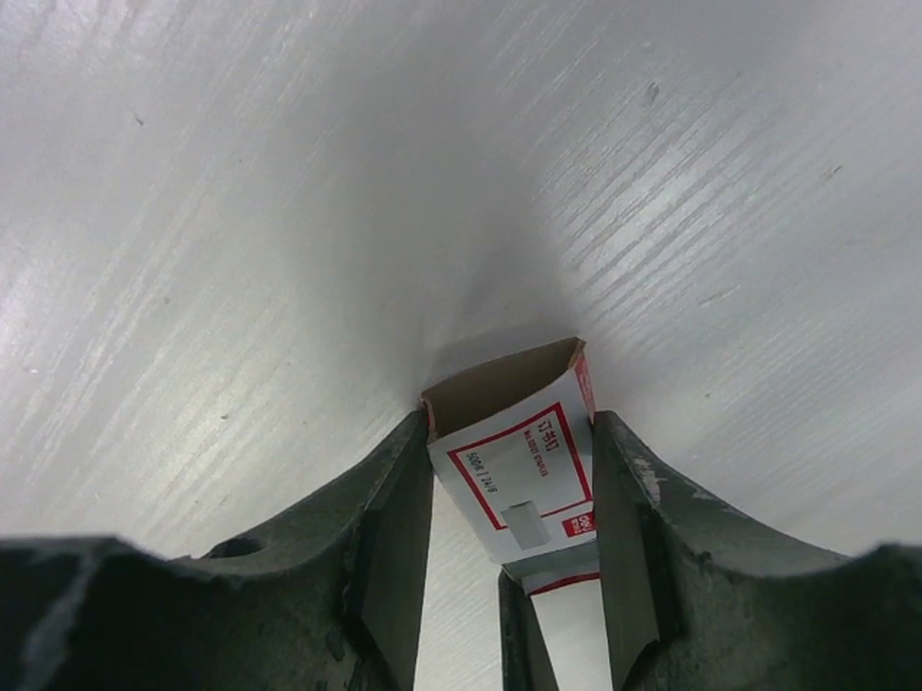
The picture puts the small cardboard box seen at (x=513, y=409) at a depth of one hundred thirty-three millimetres.
